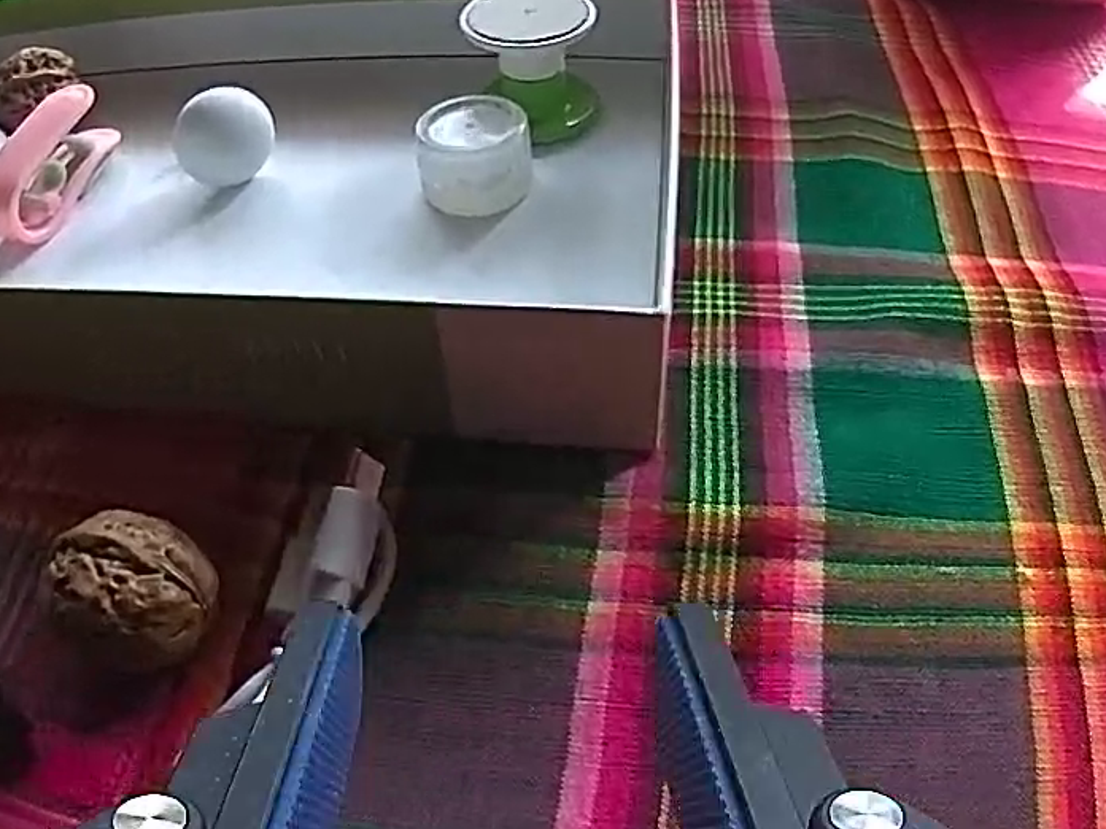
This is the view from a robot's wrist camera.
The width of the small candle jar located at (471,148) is 0.027 m.
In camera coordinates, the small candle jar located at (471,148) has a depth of 0.219 m.
